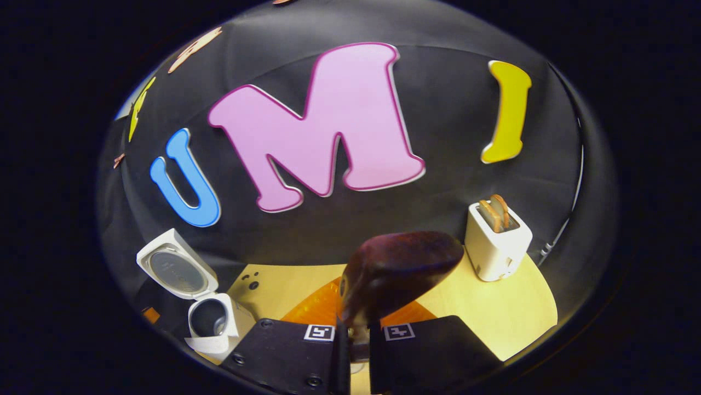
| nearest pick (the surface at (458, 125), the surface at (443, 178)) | The surface at (458, 125). |
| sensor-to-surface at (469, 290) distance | 337 millimetres. |
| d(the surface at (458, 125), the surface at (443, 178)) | 129 millimetres. |
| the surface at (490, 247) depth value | 294 millimetres. |
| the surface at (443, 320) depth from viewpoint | 60 millimetres. |
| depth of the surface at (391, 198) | 362 millimetres. |
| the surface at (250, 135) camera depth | 259 millimetres. |
